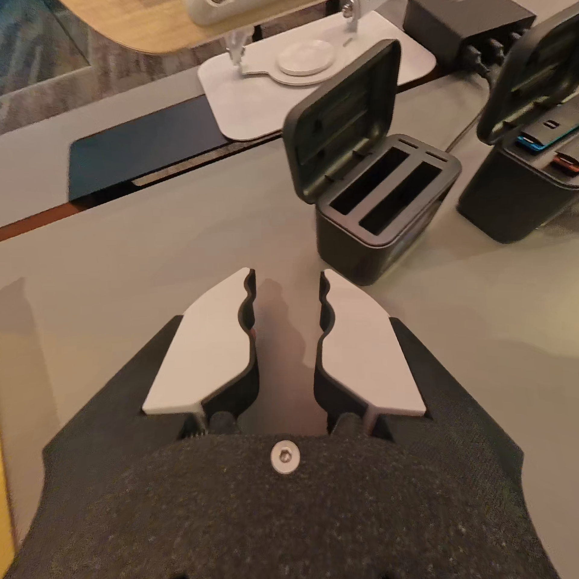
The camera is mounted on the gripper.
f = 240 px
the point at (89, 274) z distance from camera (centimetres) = 19.3
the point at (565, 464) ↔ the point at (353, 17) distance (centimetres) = 41.0
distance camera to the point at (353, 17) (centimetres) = 26.4
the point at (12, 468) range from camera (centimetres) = 14.2
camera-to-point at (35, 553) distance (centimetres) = 4.0
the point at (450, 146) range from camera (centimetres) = 19.5
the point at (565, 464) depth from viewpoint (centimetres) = 11.3
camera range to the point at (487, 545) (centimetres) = 3.9
